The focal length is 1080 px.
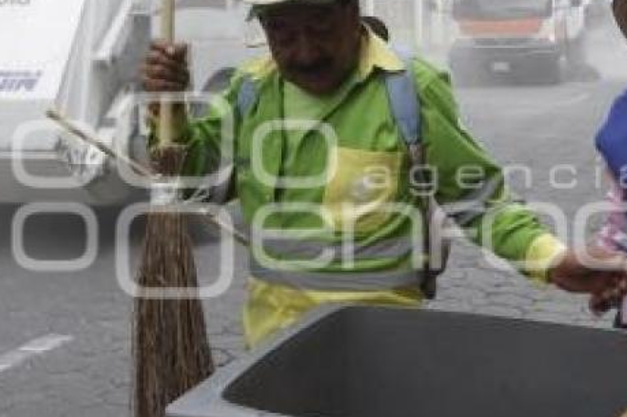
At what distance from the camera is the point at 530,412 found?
188 centimetres

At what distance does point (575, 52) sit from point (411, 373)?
73.2 feet

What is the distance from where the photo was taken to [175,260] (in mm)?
2295

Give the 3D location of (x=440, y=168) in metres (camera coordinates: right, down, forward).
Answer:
(0.29, -0.09, 2.41)

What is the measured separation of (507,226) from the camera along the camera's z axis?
2350 mm

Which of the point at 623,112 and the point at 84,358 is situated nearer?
the point at 623,112

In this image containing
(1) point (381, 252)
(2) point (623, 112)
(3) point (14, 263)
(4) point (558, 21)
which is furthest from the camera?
(4) point (558, 21)

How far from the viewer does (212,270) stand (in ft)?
22.3

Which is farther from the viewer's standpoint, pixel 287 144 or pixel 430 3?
pixel 430 3

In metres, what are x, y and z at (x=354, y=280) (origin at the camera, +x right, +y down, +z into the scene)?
(0.09, 0.16, 2.36)

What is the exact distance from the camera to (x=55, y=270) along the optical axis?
6.77 meters

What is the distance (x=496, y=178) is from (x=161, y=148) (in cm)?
75

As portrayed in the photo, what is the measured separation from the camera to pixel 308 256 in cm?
238

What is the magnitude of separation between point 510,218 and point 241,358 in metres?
0.94

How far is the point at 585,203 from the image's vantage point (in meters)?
8.47

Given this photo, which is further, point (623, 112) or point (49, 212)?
point (49, 212)

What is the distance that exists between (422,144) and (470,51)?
61.7 feet

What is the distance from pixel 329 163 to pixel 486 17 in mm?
19079

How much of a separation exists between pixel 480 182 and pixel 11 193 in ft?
16.9

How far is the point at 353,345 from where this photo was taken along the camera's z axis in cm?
195

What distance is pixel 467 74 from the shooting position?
2112cm

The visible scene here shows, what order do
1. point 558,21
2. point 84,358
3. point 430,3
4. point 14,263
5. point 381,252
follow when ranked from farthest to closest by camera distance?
1. point 430,3
2. point 558,21
3. point 14,263
4. point 84,358
5. point 381,252

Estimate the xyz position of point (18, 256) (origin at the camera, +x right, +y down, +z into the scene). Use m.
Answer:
(-1.89, 0.31, 7.12)
